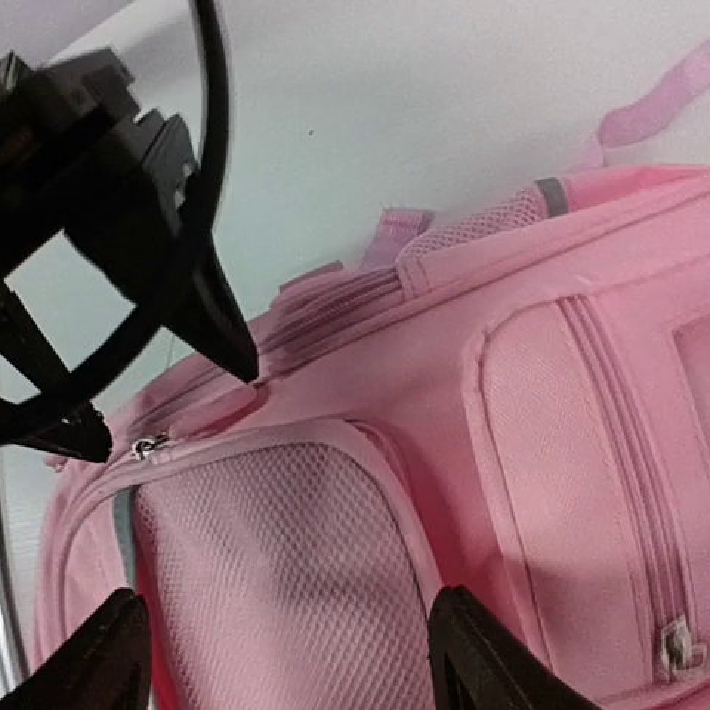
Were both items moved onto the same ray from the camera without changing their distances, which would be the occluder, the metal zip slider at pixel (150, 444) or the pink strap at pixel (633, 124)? the metal zip slider
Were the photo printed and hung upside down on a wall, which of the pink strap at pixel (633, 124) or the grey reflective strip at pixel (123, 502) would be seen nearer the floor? the pink strap
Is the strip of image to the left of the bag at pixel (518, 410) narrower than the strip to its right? no
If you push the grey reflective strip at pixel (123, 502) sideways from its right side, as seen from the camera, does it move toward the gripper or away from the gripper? away from the gripper
